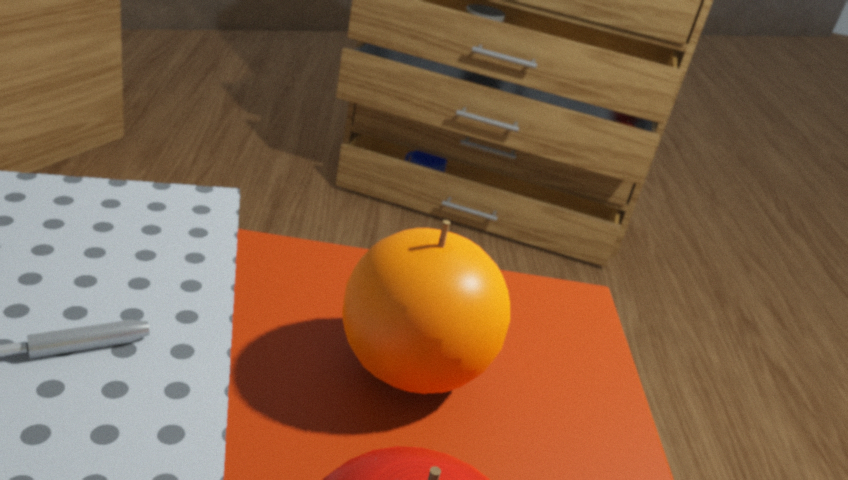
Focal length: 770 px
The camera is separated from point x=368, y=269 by 0.27 m.
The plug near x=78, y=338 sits 0.27 m from the camera.
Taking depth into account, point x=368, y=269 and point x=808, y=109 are 3.35 m apart.
